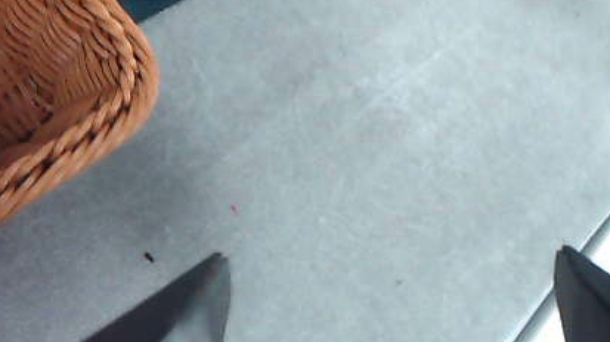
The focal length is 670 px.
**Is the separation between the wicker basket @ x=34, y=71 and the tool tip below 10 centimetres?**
nope

